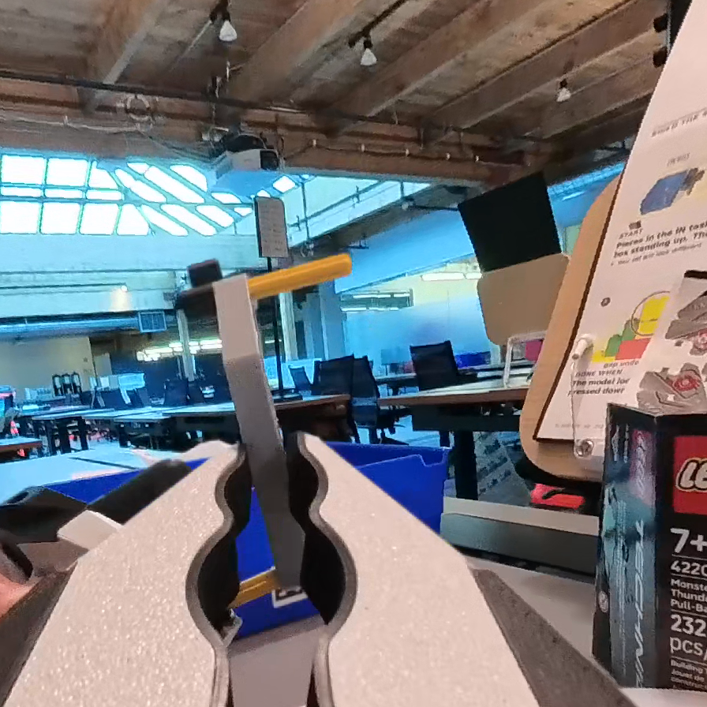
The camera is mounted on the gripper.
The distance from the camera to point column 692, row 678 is 24.8 cm.
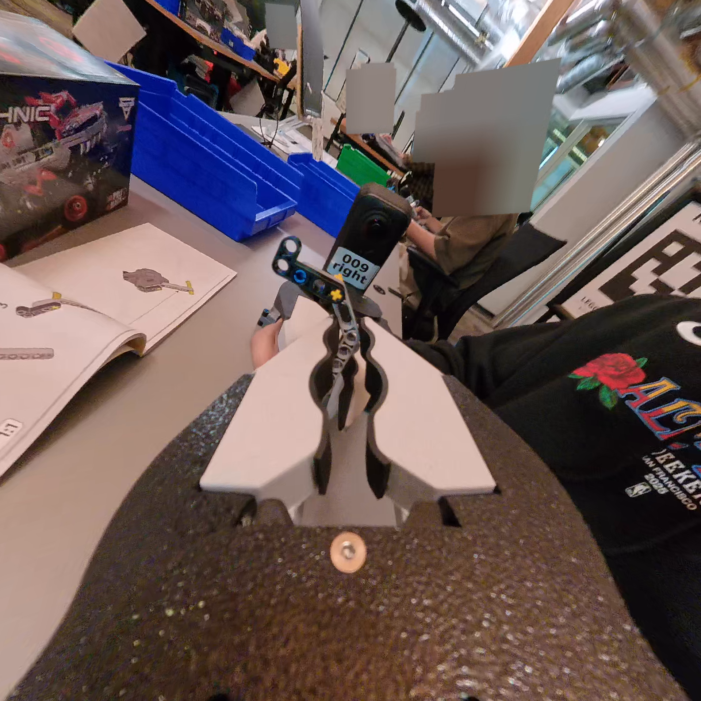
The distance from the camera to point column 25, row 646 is 13.8 cm.
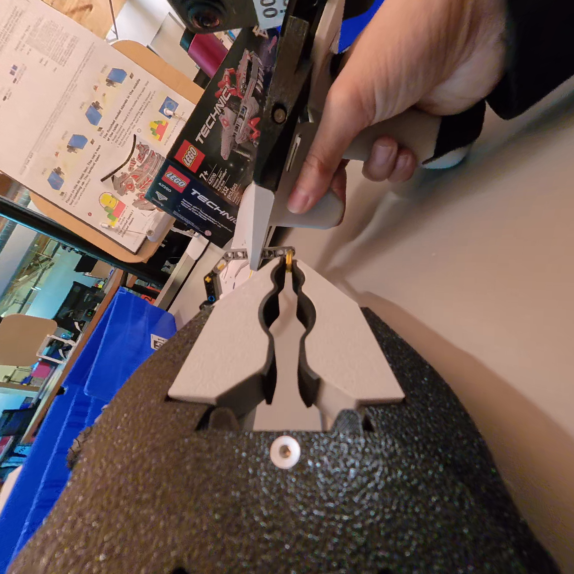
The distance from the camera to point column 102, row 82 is 41.5 cm.
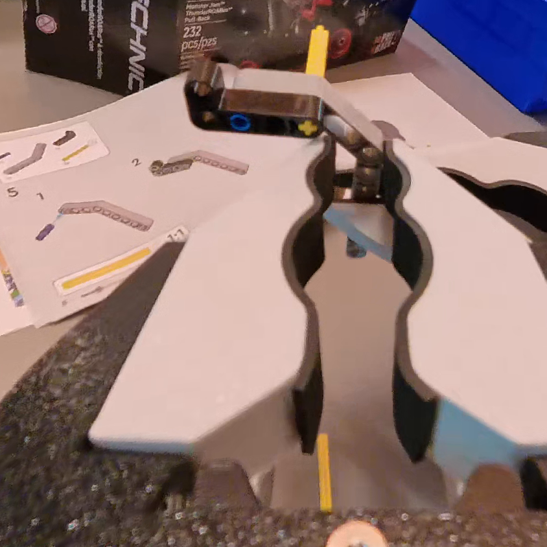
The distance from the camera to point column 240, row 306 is 8.6 cm.
